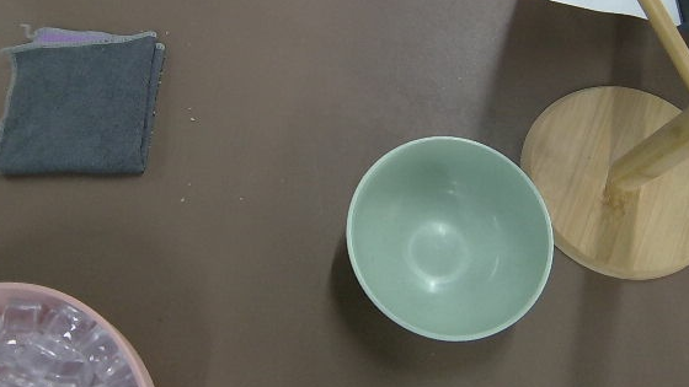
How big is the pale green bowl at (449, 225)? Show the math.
Real size ≈ 13.3 cm
Opposite edges: (347, 238), (553, 238)
Size in pixels = 553 − 347 = 206 px
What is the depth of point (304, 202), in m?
0.441
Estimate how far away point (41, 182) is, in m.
0.456
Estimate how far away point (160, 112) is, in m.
0.474
